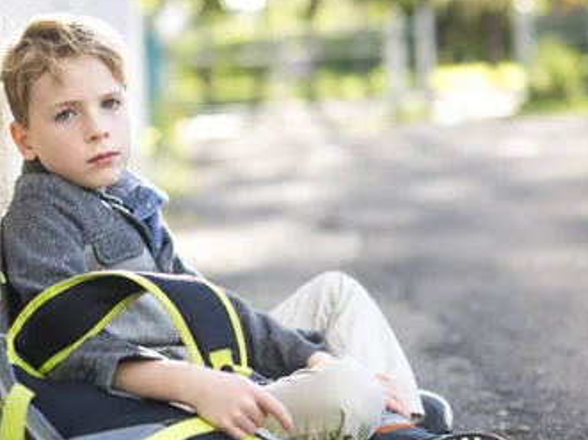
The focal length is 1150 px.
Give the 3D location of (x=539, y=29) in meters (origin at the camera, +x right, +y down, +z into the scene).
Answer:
(4.81, -3.74, 22.76)

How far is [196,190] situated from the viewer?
10502mm

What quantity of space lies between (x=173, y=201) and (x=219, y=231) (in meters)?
1.81

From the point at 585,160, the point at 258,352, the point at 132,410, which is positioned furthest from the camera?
the point at 585,160

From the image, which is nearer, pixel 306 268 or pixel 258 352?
pixel 258 352

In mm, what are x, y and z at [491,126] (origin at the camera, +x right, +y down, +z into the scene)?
(2855, -1348, 16720)

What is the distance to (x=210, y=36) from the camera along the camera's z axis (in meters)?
26.5

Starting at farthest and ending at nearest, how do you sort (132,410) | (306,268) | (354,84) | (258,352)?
1. (354,84)
2. (306,268)
3. (258,352)
4. (132,410)

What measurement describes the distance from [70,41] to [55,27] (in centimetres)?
11

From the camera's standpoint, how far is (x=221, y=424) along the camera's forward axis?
2366 millimetres

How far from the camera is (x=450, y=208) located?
863 cm

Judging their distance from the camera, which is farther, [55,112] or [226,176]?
[226,176]

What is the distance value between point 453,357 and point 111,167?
1.96 metres

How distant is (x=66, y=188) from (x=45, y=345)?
0.42 m

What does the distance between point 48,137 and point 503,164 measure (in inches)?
361

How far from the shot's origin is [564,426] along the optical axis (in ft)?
11.1

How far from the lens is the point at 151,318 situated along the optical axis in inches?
106

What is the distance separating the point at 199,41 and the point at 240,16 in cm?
1314

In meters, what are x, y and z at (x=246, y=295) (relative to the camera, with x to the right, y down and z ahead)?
(-0.23, 0.36, 5.49)

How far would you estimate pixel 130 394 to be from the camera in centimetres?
246

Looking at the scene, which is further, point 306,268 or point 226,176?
point 226,176

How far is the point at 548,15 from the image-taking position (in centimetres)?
2276

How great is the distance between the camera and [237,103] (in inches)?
1002
